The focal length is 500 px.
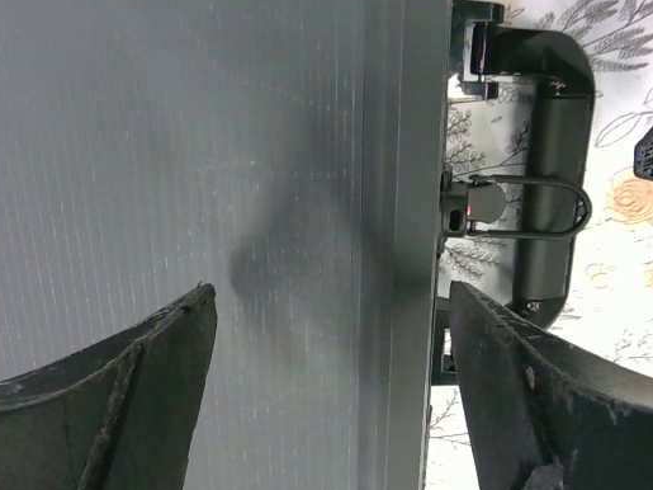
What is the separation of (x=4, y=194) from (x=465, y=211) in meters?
0.168

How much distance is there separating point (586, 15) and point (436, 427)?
0.705 ft

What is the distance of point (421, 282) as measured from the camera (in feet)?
0.491

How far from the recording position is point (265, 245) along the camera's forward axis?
0.523 feet

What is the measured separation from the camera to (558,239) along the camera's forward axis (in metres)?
0.207

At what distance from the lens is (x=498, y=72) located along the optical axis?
178mm

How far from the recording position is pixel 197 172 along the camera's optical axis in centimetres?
15.7

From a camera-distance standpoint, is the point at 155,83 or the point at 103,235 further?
the point at 103,235

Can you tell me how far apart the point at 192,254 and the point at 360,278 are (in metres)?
0.057

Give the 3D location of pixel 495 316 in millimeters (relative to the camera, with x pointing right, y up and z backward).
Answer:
(39, -16, -114)

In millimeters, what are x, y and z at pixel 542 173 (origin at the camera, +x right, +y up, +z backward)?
(90, 30, -205)

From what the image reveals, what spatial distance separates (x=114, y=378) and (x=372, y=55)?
10.1 cm

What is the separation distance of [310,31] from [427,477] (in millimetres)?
252

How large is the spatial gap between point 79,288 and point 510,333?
0.151 m

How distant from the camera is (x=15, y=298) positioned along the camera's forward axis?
0.629ft

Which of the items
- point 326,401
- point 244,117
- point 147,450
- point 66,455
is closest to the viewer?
point 66,455

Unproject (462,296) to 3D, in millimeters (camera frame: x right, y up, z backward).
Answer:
(37, -14, -135)

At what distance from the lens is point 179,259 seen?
16.8 cm

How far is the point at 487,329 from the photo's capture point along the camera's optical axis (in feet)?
0.367

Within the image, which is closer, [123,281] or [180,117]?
[180,117]

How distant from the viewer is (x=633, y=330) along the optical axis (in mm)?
233

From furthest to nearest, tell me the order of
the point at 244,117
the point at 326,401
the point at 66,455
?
the point at 326,401 > the point at 244,117 > the point at 66,455
